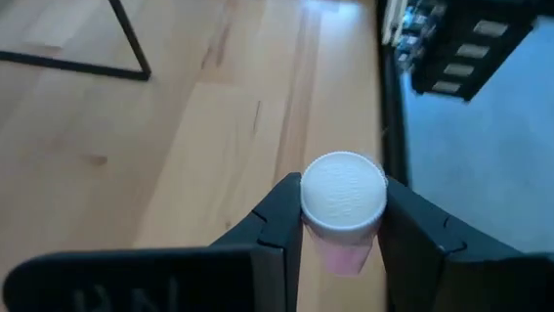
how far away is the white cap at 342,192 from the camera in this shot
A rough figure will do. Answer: ~4 inches
